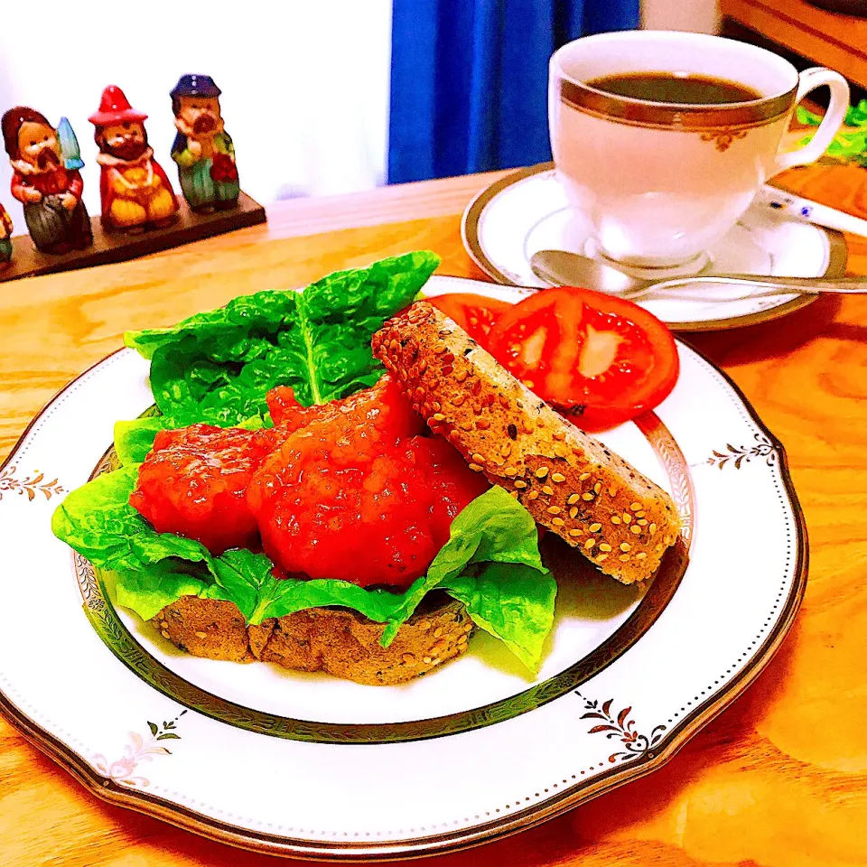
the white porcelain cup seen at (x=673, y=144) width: 8.6 centimeters.
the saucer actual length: 15.5 centimeters.
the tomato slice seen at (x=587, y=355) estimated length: 6.4 centimeters.
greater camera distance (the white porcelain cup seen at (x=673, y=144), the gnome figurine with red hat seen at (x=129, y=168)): The gnome figurine with red hat.
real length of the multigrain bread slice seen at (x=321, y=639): 8.8 centimeters.
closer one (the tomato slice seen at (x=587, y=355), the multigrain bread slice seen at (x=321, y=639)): The multigrain bread slice.
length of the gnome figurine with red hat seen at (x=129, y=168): 6.4 centimeters.
